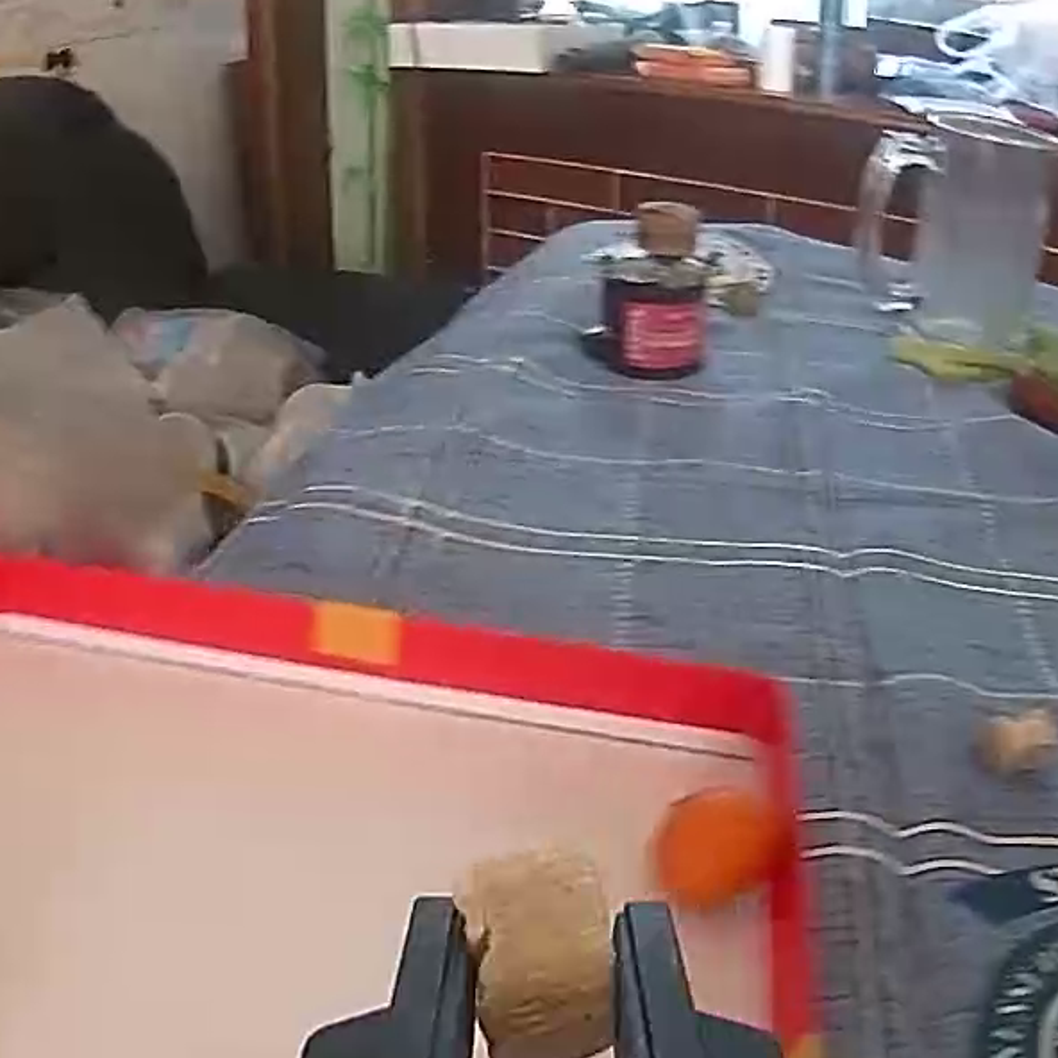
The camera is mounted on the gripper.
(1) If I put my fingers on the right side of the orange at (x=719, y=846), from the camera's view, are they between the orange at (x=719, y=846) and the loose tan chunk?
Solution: yes
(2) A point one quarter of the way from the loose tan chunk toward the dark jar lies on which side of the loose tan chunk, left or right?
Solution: left
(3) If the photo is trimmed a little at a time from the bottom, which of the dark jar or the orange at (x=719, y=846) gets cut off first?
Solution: the orange
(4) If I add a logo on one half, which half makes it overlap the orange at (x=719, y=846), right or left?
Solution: right
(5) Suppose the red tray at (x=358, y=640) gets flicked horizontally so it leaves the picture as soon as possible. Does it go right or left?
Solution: left
